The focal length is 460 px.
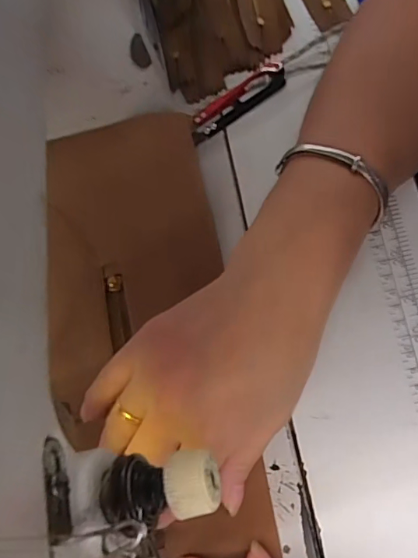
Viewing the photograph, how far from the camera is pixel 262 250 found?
0.218 metres

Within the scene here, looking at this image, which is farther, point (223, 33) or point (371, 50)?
point (223, 33)

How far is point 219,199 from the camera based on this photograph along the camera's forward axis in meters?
0.315

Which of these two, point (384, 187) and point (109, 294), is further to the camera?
point (109, 294)

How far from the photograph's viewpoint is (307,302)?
8.35 inches

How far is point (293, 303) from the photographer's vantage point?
210mm

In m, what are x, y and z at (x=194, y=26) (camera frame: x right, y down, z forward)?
(-0.003, -0.161, 0.357)

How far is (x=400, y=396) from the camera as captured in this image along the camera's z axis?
0.237 metres

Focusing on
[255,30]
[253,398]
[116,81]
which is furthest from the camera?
[255,30]

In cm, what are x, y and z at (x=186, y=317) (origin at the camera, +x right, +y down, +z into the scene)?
(-0.9, 2.1, 22.4)

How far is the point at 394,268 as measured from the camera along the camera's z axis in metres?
0.269

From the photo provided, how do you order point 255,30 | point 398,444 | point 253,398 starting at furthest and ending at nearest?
1. point 255,30
2. point 398,444
3. point 253,398

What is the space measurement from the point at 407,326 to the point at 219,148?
0.565 ft

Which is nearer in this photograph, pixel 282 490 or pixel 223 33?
pixel 282 490

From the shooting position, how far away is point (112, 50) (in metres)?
0.294

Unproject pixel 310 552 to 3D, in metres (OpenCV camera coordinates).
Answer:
(0.053, 0.149, 0.218)

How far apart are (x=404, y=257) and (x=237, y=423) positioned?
15.1 cm

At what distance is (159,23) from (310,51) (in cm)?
10.2

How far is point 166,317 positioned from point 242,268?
0.146 ft

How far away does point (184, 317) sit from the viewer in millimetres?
225

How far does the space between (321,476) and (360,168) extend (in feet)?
0.540

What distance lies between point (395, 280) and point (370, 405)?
79mm

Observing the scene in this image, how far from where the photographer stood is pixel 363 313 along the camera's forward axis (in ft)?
0.853
